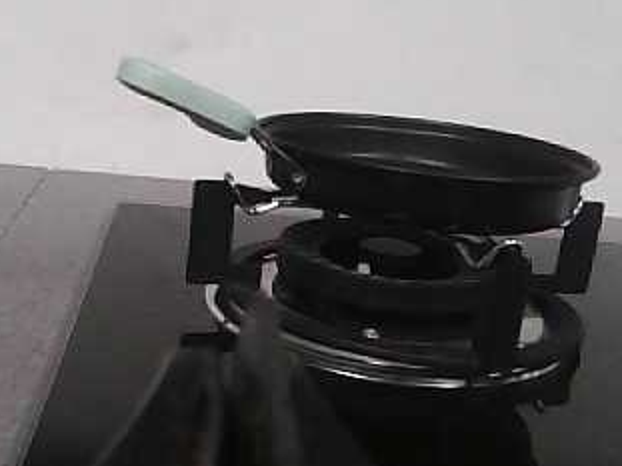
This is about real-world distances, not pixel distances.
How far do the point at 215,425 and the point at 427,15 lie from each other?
2.121 feet

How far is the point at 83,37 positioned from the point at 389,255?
35.1 centimetres

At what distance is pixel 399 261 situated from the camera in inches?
18.06

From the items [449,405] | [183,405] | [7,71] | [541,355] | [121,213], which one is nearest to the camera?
[183,405]

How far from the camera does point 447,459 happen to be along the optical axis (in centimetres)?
35.9

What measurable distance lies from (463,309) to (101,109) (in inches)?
15.03

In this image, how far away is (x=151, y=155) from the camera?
73.8 cm

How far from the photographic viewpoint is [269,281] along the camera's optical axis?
1.551 ft

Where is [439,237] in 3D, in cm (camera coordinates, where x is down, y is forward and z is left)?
(0.2, 45.6, -5.8)

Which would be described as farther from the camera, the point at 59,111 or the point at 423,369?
the point at 59,111

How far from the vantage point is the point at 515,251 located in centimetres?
39.5

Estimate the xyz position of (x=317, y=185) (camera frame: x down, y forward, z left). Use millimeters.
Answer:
(-20, 408, -2)

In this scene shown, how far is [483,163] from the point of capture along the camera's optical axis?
52.8 centimetres

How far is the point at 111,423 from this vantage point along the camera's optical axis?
1.166 ft

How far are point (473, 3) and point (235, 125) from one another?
0.373 metres

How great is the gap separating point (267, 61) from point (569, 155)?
0.972ft

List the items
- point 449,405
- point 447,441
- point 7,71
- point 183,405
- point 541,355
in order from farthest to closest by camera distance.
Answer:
point 7,71, point 541,355, point 449,405, point 447,441, point 183,405

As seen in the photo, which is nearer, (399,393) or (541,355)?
(399,393)

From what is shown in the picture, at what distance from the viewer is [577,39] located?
740 mm

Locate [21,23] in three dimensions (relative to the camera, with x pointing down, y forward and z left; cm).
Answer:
(-15.2, 69.5, 21.0)

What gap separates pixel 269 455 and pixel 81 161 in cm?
66.1

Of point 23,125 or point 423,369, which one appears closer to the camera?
point 423,369

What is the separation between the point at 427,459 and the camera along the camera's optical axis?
35.8cm
